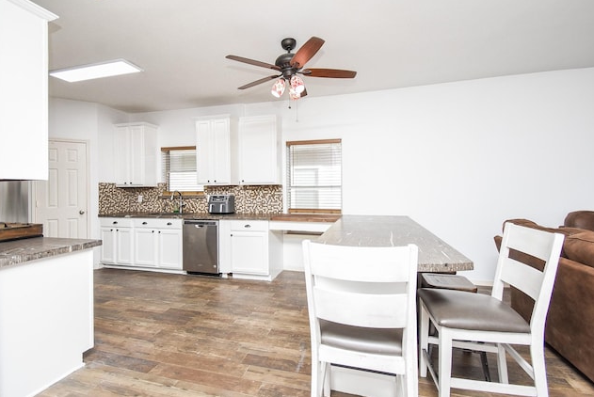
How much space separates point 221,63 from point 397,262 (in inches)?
119

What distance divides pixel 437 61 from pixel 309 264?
3.11 m

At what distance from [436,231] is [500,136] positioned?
150cm

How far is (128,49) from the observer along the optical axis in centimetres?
273

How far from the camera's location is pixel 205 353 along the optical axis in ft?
6.83

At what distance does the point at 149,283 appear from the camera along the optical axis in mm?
3695

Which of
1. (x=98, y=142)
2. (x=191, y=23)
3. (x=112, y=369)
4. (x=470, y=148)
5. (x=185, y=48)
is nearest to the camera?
(x=112, y=369)

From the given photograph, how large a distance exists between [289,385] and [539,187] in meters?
3.83

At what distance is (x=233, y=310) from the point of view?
2822mm

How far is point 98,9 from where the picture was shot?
2115 mm

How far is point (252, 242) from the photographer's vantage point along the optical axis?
12.5ft

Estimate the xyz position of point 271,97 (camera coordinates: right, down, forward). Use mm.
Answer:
(-399, -1588, 4157)

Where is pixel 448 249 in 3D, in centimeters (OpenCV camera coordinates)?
(81, 28, 142)

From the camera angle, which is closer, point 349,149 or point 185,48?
point 185,48

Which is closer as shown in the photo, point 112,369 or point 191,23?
point 112,369

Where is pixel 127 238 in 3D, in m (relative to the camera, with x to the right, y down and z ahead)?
(-2.72, 0.64, 4.26)

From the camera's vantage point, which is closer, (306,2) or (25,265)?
(25,265)

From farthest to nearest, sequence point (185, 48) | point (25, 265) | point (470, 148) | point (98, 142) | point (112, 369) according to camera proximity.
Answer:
point (98, 142)
point (470, 148)
point (185, 48)
point (112, 369)
point (25, 265)

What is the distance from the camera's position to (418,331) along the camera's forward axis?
1.67m

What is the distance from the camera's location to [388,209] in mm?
3903

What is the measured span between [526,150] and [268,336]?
3861 millimetres

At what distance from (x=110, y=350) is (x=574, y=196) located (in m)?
5.24

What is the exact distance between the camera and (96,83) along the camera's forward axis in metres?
3.58
